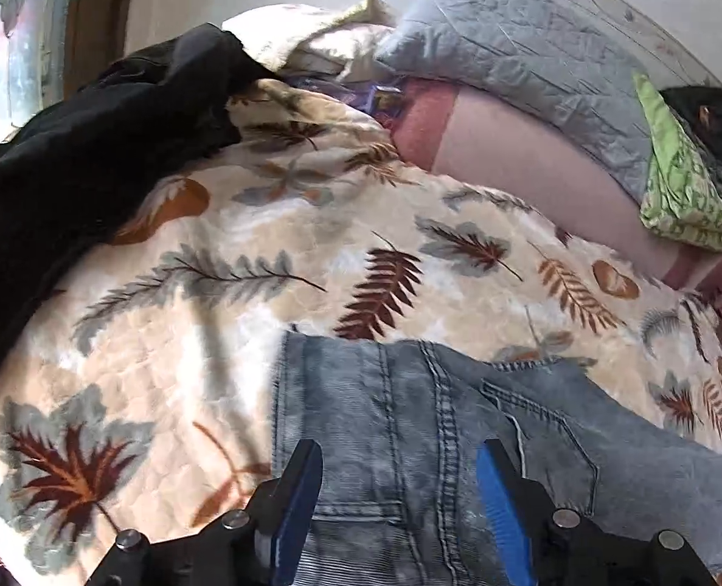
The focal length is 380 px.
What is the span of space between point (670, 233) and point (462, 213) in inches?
18.77

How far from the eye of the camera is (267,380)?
0.815 ft

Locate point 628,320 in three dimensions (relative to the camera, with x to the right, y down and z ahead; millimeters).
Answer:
(417, 27, 476)

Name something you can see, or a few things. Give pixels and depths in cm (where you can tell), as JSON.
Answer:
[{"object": "black garment", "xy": [34, 178]}, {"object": "grey quilted pillow", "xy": [520, 56], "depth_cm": 53.1}, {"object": "green patterned cloth", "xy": [697, 202], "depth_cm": 48.3}, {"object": "pink mattress", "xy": [520, 148], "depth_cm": 62.6}, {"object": "leaf-patterned blanket", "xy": [204, 324], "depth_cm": 26.4}, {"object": "grey-blue denim pants", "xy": [460, 451], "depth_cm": 21.1}]

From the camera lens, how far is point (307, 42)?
0.57 m

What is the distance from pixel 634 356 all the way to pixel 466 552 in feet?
1.23

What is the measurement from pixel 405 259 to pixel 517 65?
0.46m

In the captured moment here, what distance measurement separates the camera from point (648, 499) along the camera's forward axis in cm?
23.4

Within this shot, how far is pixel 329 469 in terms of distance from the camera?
0.19 metres

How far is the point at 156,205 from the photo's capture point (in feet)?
1.10

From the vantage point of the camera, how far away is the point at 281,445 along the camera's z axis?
0.20 meters

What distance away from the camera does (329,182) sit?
473 millimetres

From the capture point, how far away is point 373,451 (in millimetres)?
201

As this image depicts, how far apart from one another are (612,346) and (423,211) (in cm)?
31.5

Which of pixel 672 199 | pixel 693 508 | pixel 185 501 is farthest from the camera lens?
pixel 672 199

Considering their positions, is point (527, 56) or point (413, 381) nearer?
point (413, 381)

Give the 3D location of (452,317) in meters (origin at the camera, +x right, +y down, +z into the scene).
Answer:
(0.090, 0.024, 0.362)

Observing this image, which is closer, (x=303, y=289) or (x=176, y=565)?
(x=176, y=565)
